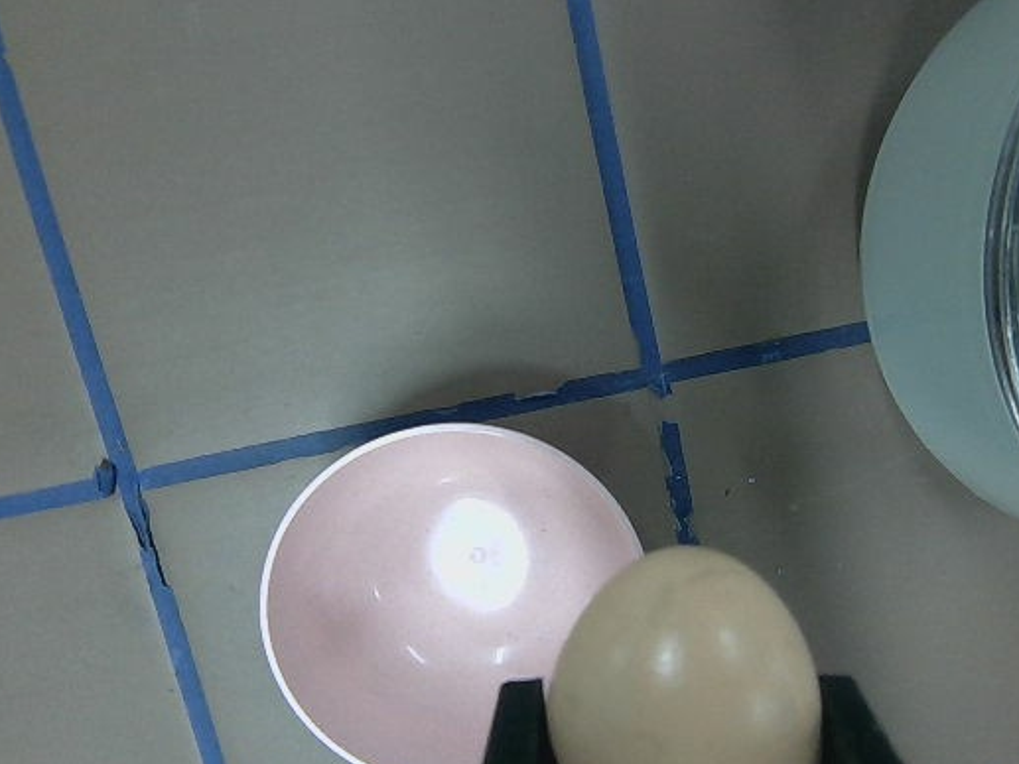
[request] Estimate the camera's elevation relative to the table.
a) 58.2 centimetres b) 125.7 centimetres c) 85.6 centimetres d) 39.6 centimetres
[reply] d
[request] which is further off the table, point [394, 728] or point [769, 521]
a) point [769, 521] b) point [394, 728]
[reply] b
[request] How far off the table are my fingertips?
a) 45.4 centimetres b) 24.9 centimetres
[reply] b
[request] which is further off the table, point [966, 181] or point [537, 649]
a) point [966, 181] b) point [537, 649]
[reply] a
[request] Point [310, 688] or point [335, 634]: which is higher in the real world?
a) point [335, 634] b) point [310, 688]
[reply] b
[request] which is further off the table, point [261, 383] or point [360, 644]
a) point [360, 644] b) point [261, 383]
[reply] a
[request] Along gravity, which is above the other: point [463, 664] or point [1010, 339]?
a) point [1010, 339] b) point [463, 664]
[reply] a
